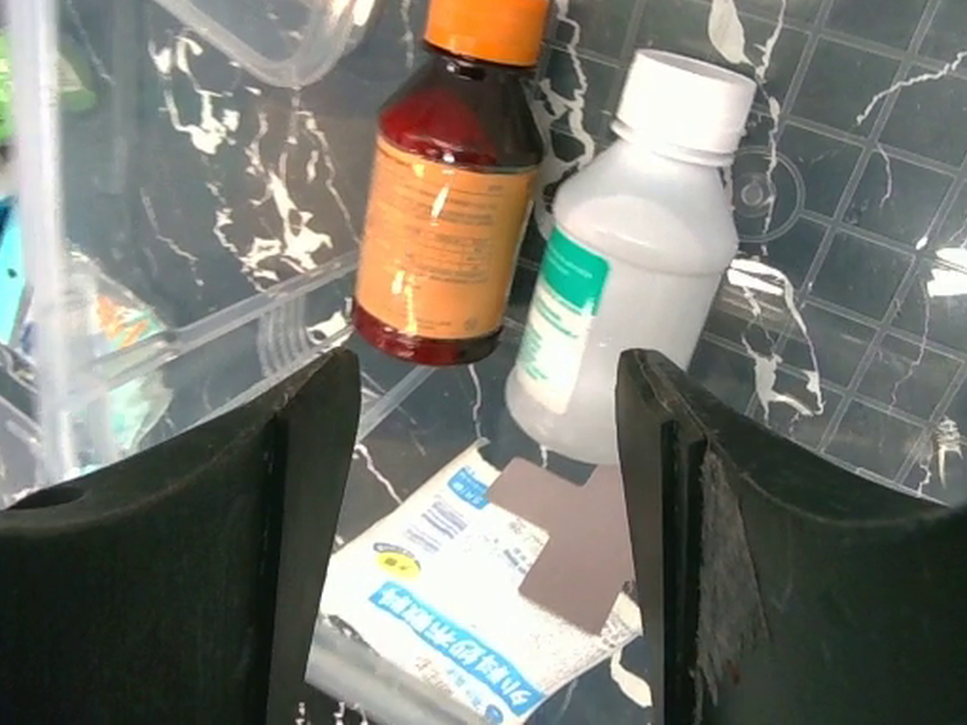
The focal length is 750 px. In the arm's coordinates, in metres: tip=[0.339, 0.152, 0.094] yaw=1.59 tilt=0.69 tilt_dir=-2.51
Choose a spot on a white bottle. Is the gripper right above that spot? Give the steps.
White bottle: pixel (642, 247)
Spot straight below the gripper: (556, 300)
Gap right in the image ≈ 0.021 m
Gap up in the image ≈ 0.017 m
Image right, in the arm's axes = (cos(yaw), sin(yaw)) = (cos(1.59), sin(1.59)) = (-0.019, 1.000)
Image up, in the arm's axes = (-sin(yaw), cos(yaw)) = (-1.000, -0.019)
Move = gap right * image right + gap up * image up = 0.021 * (-0.019, 1.000) + 0.017 * (-1.000, -0.019) = (-0.017, 0.021) m
Target = tip + move = (0.339, 0.152) + (-0.017, 0.021) = (0.322, 0.173) m
Distance to move = sqrt((-0.017)^2 + 0.021^2) = 0.027 m
Lined up (within 0.02 m)? 0.027 >= 0.02, so no
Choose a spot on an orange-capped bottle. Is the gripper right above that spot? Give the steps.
Orange-capped bottle: pixel (460, 146)
Spot straight below the gripper: (556, 300)
Gap right in the image ≈ -0.025 m
Gap up in the image ≈ 0.035 m
Image right, in the arm's axes = (cos(yaw), sin(yaw)) = (cos(1.59), sin(1.59)) = (-0.019, 1.000)
Image up, in the arm's axes = (-sin(yaw), cos(yaw)) = (-1.000, -0.019)
Move = gap right * image right + gap up * image up = -0.025 * (-0.019, 1.000) + 0.035 * (-1.000, -0.019) = (-0.035, -0.026) m
Target = tip + move = (0.339, 0.152) + (-0.035, -0.026) = (0.304, 0.126) m
Distance to move = sqrt((-0.035)^2 + (-0.026)^2) = 0.044 m
Lined up (within 0.02 m)? 0.044 >= 0.02, so no
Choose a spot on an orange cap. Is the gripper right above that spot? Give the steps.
Orange cap: pixel (481, 19)
Spot straight below the gripper: (556, 300)
Gap right in the image ≈ -0.022 m
Gap up in the image ≈ 0.064 m
Image right, in the arm's axes = (cos(yaw), sin(yaw)) = (cos(1.59), sin(1.59)) = (-0.019, 1.000)
Image up, in the arm's axes = (-sin(yaw), cos(yaw)) = (-1.000, -0.019)
Move = gap right * image right + gap up * image up = -0.022 * (-0.019, 1.000) + 0.064 * (-1.000, -0.019) = (-0.064, -0.023) m
Target = tip + move = (0.339, 0.152) + (-0.064, -0.023) = (0.275, 0.129) m
Distance to move = sqrt((-0.064)^2 + (-0.023)^2) = 0.068 m
Lined up (within 0.02 m)? 0.068 >= 0.02, so no
